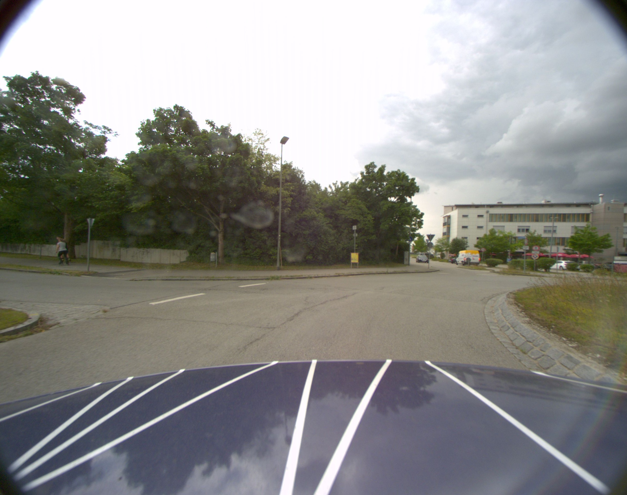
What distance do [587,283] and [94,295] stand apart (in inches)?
676

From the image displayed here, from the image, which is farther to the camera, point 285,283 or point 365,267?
point 365,267

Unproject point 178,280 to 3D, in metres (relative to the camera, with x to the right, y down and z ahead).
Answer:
(-6.30, 1.42, 10.14)

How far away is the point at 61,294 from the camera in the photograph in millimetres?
7195

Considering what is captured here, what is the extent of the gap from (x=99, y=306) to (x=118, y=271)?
9264mm

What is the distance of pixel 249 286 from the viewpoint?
959 cm

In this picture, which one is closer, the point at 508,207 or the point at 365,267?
the point at 365,267

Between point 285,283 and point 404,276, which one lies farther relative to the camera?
point 404,276

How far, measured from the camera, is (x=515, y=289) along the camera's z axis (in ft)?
32.5

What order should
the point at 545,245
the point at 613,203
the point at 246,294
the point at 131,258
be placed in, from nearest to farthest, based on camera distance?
the point at 246,294, the point at 131,258, the point at 545,245, the point at 613,203

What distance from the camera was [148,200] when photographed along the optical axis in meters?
14.5

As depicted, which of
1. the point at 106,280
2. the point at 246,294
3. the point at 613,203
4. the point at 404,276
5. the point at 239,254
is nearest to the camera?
the point at 246,294

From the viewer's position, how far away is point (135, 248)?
58.4 feet

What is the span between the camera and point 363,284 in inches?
422

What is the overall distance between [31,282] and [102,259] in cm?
1344

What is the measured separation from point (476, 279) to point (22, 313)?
19.5 metres

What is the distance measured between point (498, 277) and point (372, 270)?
30.9ft

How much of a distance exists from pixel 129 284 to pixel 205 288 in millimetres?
3568

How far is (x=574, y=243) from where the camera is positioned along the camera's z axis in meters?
29.6

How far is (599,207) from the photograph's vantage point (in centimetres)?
4872

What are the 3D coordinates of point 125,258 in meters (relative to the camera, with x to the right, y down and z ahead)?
(-15.71, 0.74, 18.28)

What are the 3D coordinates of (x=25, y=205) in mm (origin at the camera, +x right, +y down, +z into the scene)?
(-25062, -3896, 19101)

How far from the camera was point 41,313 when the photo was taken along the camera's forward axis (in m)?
5.22
